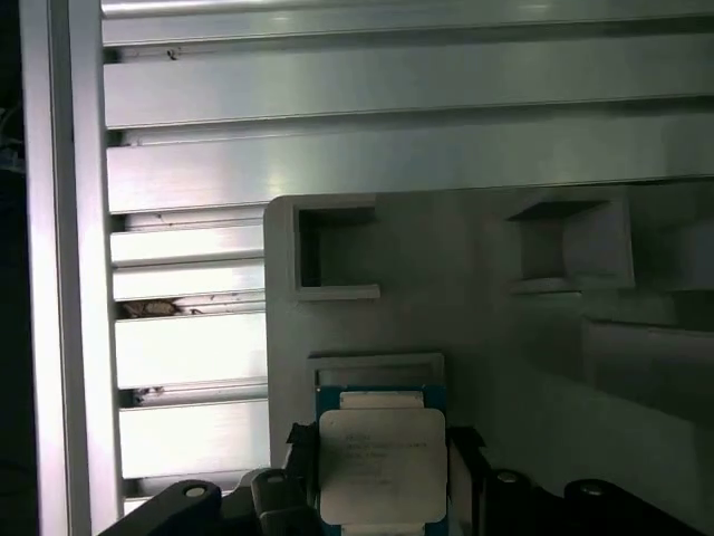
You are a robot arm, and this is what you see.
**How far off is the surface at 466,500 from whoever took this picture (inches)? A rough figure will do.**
5 in

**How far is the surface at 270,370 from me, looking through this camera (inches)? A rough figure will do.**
8 in

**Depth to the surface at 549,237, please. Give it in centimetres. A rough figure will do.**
20 cm

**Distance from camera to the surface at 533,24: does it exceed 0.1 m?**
Yes

